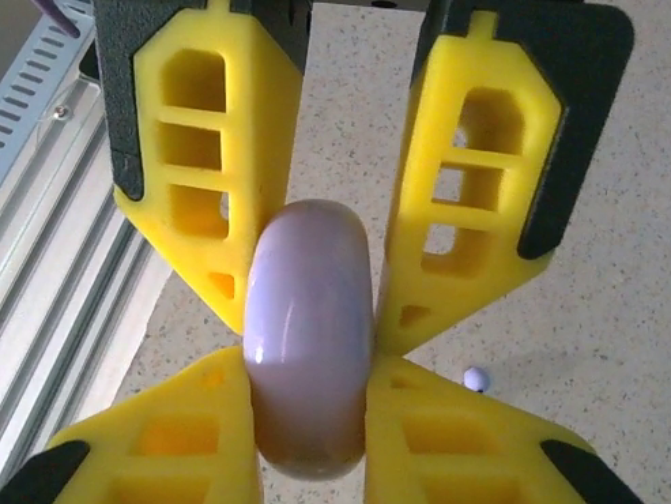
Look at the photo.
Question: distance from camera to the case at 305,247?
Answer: 0.084m

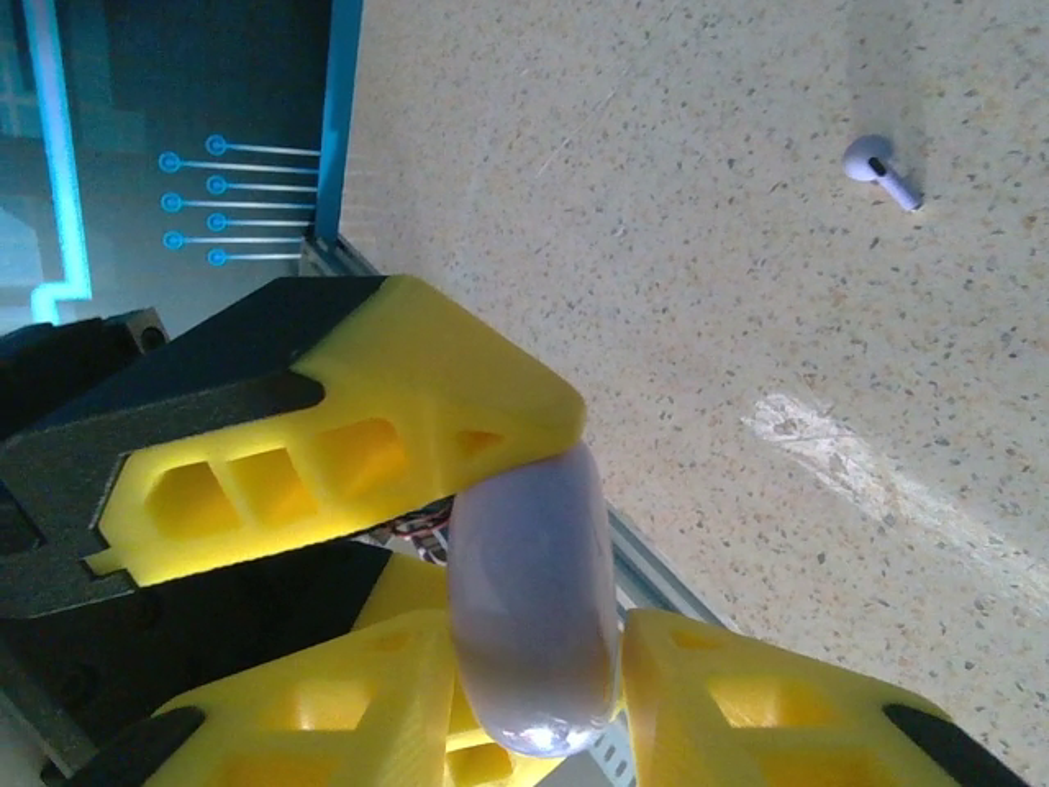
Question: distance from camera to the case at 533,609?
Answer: 0.078m

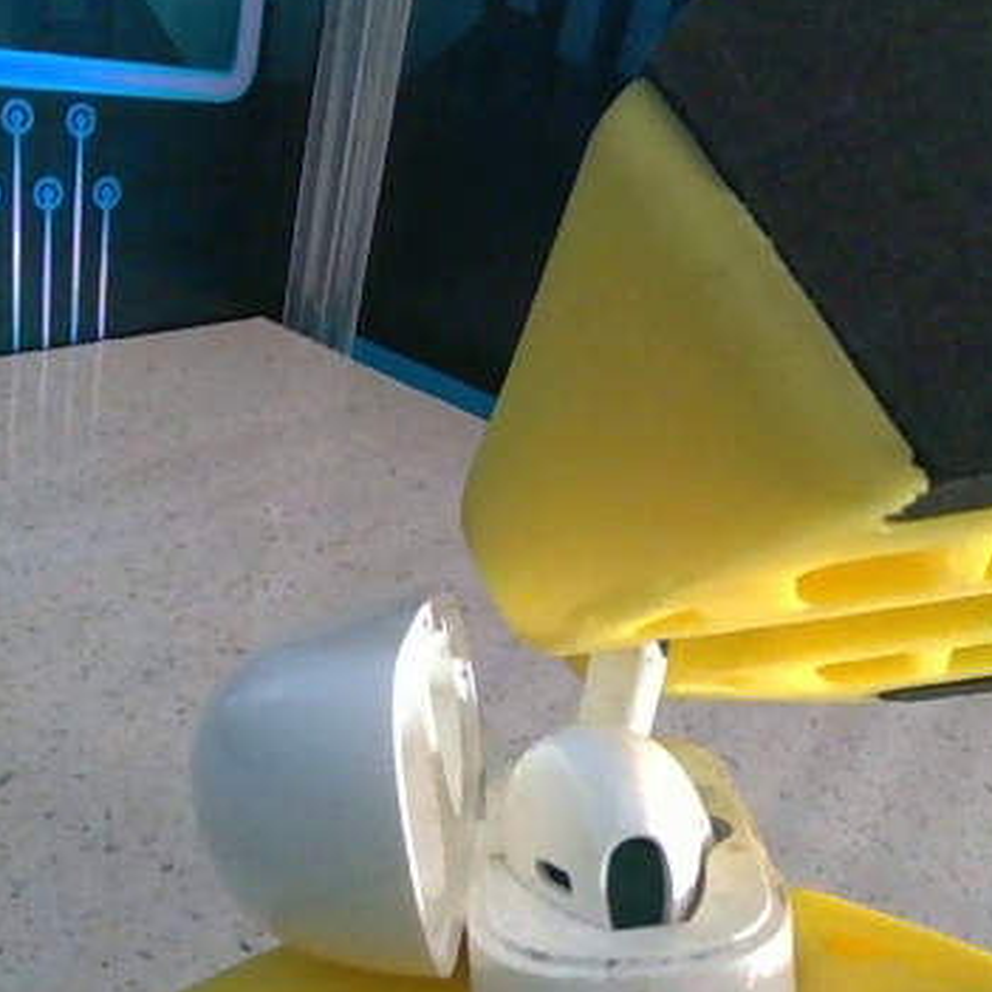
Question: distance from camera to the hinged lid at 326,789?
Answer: 0.061m

